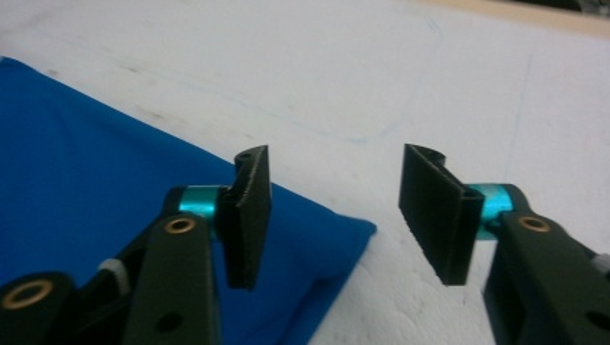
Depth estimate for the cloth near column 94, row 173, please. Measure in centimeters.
Estimated at 20.0 centimeters.

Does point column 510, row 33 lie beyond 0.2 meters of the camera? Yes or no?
Yes

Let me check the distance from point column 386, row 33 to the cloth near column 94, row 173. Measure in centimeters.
Best guess: 25.8 centimeters.

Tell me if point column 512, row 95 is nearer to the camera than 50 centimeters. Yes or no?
Yes

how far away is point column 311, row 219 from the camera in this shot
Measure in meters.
Point column 311, row 219 sits about 0.165 meters away.

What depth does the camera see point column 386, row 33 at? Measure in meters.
Looks like 0.282 meters.

